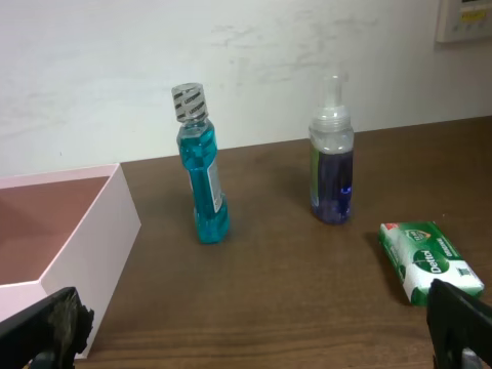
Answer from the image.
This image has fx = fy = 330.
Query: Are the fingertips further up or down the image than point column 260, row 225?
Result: Down
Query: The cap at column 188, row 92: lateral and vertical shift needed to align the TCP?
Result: 5.3 centimeters left, 1.8 centimeters up
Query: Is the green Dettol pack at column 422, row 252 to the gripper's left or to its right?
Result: Right
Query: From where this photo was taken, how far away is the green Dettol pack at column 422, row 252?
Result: Around 29.2 centimeters
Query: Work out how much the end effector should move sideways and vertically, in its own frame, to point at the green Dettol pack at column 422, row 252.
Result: 15.9 centimeters right, 10.5 centimeters down
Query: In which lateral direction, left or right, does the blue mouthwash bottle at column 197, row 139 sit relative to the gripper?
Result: Left
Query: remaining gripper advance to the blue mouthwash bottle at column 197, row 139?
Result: Around 24.3 centimeters
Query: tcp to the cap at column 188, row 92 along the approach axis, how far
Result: Around 25.6 centimeters
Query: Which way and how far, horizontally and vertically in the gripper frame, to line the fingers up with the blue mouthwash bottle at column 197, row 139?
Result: 4.4 centimeters left, 2.6 centimeters down
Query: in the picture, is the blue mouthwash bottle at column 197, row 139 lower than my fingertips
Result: No
